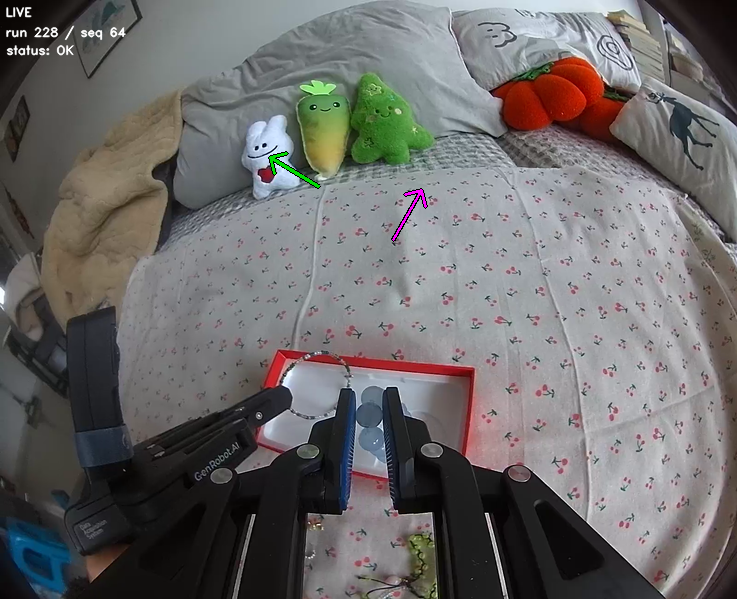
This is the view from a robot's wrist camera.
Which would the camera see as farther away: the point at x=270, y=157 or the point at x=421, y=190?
The point at x=270, y=157 is deeper.
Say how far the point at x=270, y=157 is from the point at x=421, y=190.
Roughly 34 cm.
